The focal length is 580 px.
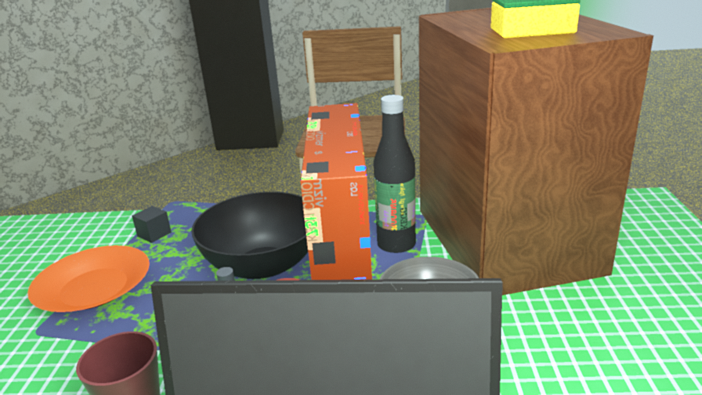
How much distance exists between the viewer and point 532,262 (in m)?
0.751

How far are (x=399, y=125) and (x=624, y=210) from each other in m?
0.424

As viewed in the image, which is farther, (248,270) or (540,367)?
(248,270)

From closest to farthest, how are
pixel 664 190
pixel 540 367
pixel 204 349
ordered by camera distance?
1. pixel 204 349
2. pixel 540 367
3. pixel 664 190

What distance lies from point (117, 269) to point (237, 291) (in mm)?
449

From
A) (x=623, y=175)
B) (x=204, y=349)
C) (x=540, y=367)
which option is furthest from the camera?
(x=623, y=175)

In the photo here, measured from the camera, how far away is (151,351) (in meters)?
0.614

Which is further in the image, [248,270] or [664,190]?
[664,190]

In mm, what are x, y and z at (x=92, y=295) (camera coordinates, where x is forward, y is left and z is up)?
(814, 364, -137)

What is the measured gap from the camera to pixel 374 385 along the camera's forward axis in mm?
509

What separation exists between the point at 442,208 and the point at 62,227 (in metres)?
0.656

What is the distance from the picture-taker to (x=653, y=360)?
2.119ft

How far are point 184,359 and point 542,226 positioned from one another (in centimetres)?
45.6

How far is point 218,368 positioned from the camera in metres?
0.518

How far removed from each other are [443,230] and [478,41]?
0.303 metres

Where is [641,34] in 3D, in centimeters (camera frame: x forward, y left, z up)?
(65.0, -32.6, 18.2)

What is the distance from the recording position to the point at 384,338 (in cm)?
49.7

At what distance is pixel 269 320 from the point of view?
1.646 ft

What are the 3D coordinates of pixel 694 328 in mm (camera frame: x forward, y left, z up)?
(687, -407, -156)

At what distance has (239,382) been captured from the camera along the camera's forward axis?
1.704ft

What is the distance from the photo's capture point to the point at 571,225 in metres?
0.737

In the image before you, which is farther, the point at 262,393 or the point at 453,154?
the point at 453,154

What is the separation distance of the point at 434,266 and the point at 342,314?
312 mm
